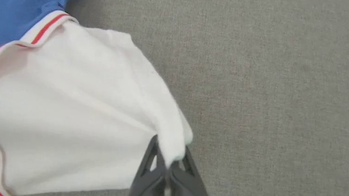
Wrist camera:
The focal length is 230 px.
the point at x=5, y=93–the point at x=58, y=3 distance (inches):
5
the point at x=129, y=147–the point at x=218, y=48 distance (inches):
6
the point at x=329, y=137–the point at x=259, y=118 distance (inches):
3
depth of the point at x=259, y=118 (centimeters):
22
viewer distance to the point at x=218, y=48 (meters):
0.24
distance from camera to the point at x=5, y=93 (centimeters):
14
